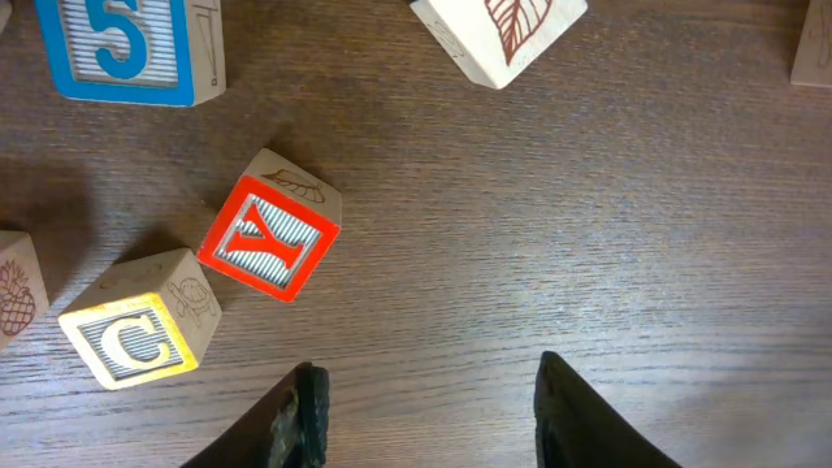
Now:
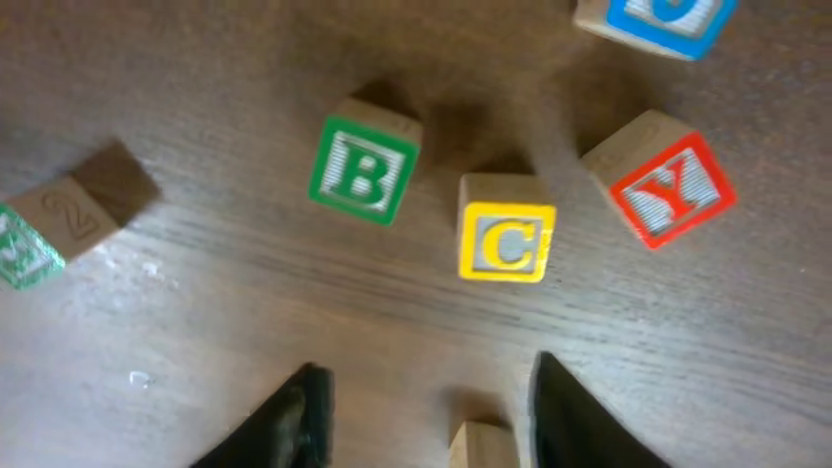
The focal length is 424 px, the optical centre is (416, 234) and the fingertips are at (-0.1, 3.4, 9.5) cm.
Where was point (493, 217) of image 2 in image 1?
[95, 321]
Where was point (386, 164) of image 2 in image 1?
out of view
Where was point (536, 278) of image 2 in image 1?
[191, 366]
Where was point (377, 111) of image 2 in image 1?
out of view
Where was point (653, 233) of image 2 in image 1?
[281, 285]
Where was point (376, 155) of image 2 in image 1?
out of view
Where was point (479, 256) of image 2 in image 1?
[112, 364]
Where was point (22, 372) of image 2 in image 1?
out of view
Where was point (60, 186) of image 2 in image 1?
out of view
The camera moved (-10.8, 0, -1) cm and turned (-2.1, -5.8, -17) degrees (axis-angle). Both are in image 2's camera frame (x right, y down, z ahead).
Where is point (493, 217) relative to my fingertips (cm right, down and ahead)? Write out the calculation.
Match in image 1: (95, 321)
Lens distortion: small
With the camera's turn undone = (95, 321) rotated by (2.1, 5.8, 17) degrees = (150, 215)
Disparity in x = 150 - 493 = -343 px
Pixels from centre = 150 - 416 = -266 px
Depth = (focal length · move right - pixels from centre · move ahead) / disparity = (424 · (-10.8) - (-266) · (-1)) / (-343) = (-4579.2 - 266) / (-343) = -4845.2 / (-343) = 14.1 cm
Right of the camera = (x - centre x) · depth / focal length = (493 - 416) · 14.1 / 424 = 2.6 cm
Down from the camera = (y - centre y) · depth / focal length = (217 - 234) · 14.1 / 424 = -0.6 cm
Offset = (right, down, depth) - fingertips = (2.6, -0.6, 14.1) - (-0.1, 3.4, 9.5) = (2.7, -4.0, 4.6) cm
Is that point where the fingertips would close? no
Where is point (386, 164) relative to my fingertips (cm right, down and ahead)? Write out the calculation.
Match in image 1: out of view, so can't triangulate
Depth ≈ 13.4 cm
Right of the camera = (x - centre x) · depth / focal length = (386 - 416) · 13.4 / 424 = -0.9 cm
Down from the camera = (y - centre y) · depth / focal length = (164 - 234) · 13.4 / 424 = -2.2 cm
Offset = (right, down, depth) - fingertips = (-0.9, -2.2, 13.4) - (-0.1, 3.4, 9.5) = (-0.8, -5.6, 3.9) cm
Is that point where the fingertips would close? no
